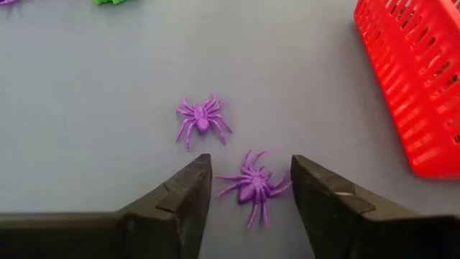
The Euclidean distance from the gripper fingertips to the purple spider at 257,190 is 0.4 inches.
